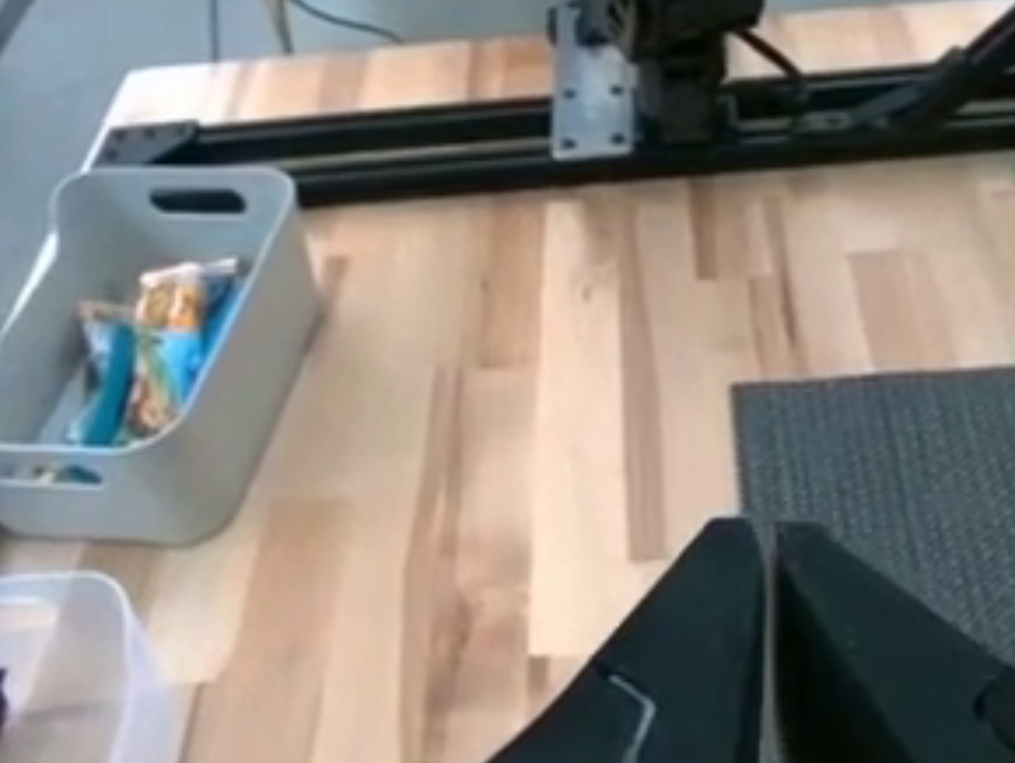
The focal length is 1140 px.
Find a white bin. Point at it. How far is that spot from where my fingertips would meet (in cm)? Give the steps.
Where the fingertips would meet: pixel (762, 569), depth ≈ 11.0 cm
White bin: pixel (145, 218), depth ≈ 63.7 cm
Forward = object depth − fingertip depth = 63.7 − 11.0 = 52.7 cm
Right of the fingertips ≈ -29.9 cm
Down from the fingertips ≈ -10.5 cm
Straight-line distance = √(forward² + right² + down²) = √(52.7² + (-29.9)² + (-10.5)²) = 61.5 cm
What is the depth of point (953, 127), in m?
0.694
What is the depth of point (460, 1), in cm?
254.0
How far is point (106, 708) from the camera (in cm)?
48.3
